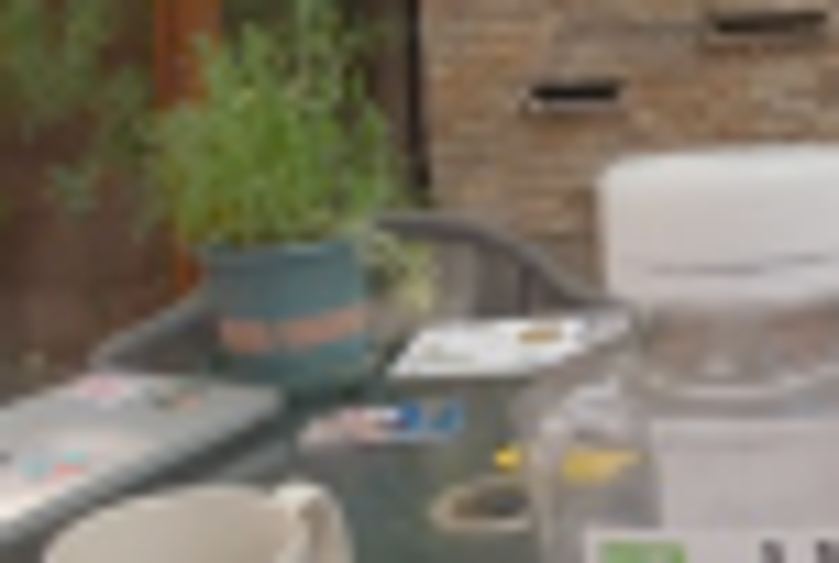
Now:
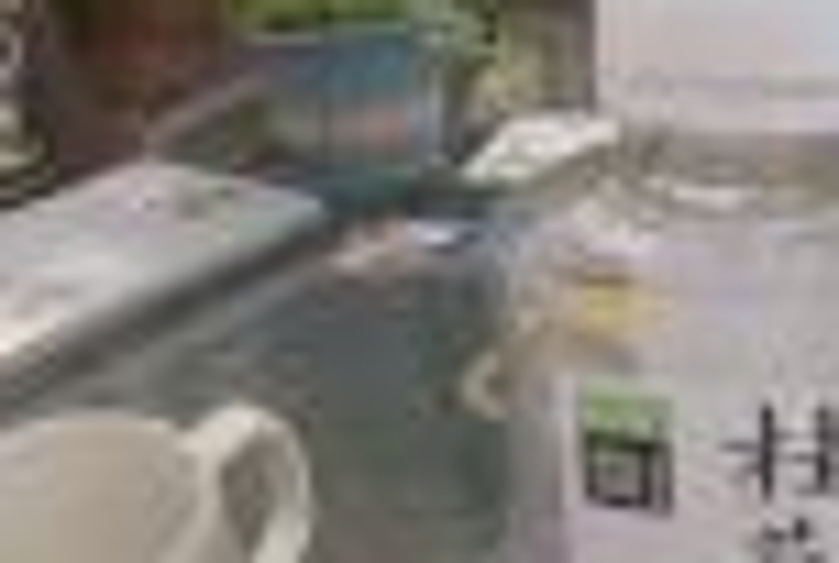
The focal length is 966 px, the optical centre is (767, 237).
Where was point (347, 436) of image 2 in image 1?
hidden
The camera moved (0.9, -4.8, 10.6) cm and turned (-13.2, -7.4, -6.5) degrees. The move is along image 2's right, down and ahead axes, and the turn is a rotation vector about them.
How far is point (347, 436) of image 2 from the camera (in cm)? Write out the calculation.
Match in image 1: hidden, so can't triangulate
Estimated depth ≈ 34.0 cm
